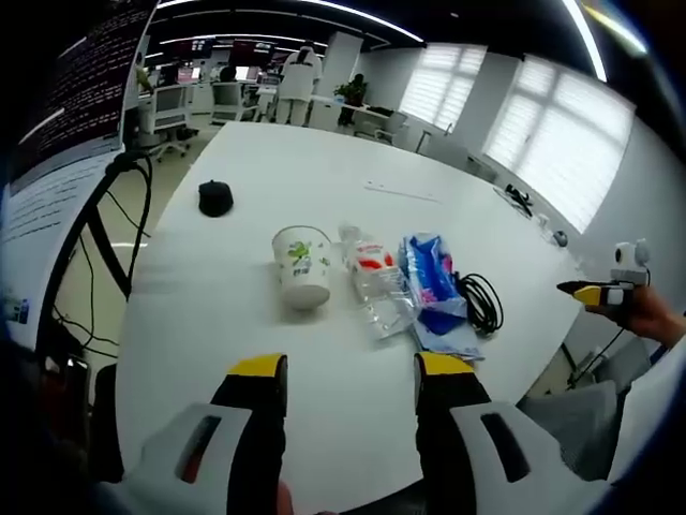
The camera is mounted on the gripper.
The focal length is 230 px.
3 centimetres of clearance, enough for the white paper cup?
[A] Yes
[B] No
B
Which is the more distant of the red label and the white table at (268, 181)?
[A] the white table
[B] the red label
A
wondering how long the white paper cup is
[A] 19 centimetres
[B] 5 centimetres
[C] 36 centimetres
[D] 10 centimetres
D
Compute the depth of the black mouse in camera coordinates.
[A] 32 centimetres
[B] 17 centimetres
A
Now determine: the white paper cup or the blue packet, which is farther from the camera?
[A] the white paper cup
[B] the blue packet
B
